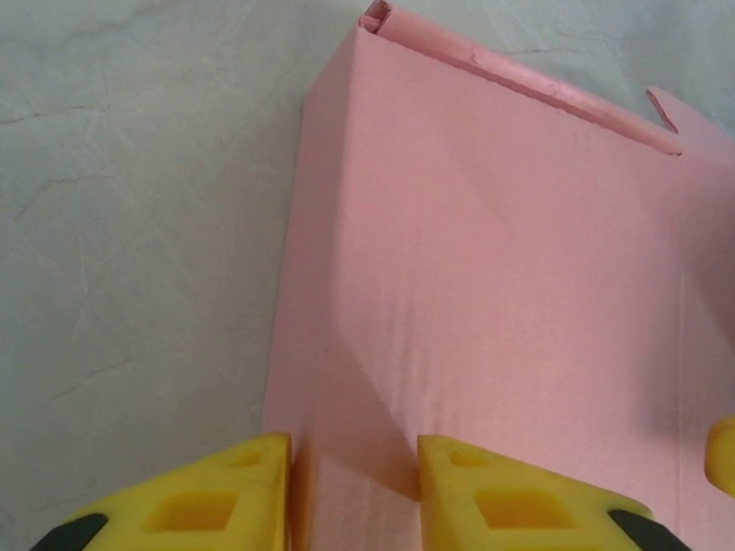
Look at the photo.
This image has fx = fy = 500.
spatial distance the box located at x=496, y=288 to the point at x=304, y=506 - 58mm
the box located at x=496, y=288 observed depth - 107mm
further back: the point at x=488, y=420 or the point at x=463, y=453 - The point at x=488, y=420
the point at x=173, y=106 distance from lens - 117mm
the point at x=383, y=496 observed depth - 90mm
